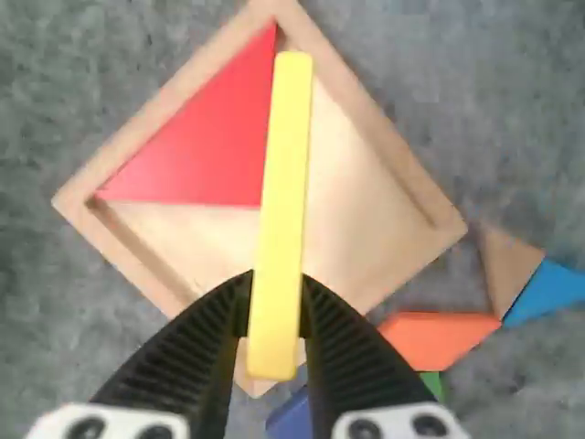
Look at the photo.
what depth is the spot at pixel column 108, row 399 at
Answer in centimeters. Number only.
7.9
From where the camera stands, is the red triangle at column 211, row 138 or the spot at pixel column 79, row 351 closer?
red triangle at column 211, row 138
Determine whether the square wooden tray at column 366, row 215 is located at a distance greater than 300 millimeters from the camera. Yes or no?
no
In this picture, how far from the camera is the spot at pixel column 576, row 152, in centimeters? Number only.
17.8
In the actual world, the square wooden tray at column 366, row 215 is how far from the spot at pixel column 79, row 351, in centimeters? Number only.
14.9
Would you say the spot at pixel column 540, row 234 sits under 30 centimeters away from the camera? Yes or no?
yes
